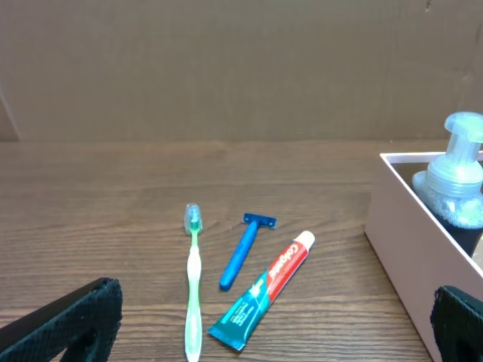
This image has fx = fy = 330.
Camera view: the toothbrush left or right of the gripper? It's left for the toothbrush.
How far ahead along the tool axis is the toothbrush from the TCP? Still 9.5 inches.
